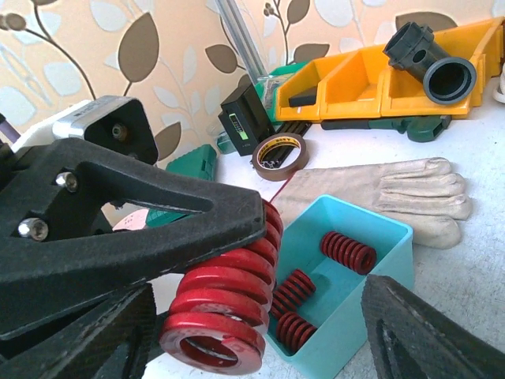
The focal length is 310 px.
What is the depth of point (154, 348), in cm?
9.8
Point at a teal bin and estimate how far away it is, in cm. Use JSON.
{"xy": [349, 221], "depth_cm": 31.4}
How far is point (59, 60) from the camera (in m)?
0.57
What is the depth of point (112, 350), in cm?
7.0
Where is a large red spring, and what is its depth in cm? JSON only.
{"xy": [216, 324], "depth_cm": 7.4}
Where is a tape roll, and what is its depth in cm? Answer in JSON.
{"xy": [279, 140], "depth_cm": 56.8}
